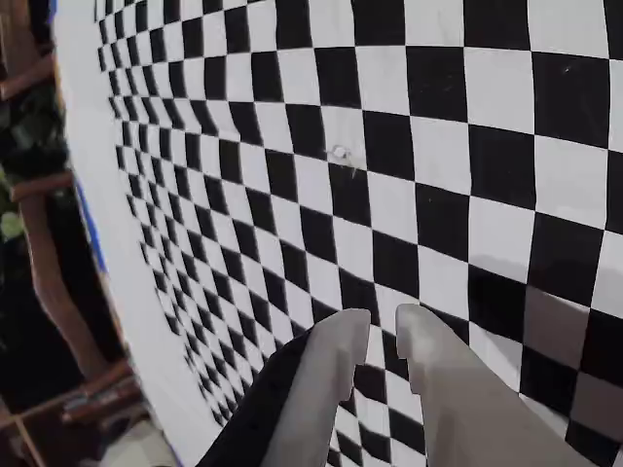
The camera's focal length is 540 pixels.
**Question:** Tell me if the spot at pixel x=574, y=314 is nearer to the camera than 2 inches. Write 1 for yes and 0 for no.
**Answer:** 0

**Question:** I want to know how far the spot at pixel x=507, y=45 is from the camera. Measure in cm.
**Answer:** 11.6 centimetres

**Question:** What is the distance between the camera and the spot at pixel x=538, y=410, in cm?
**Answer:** 14.6 centimetres

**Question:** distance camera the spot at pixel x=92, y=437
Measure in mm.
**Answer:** 1169 millimetres

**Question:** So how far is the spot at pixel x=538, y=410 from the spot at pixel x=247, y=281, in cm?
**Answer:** 16.7 centimetres

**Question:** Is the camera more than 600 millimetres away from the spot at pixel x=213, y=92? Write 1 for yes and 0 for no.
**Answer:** 0

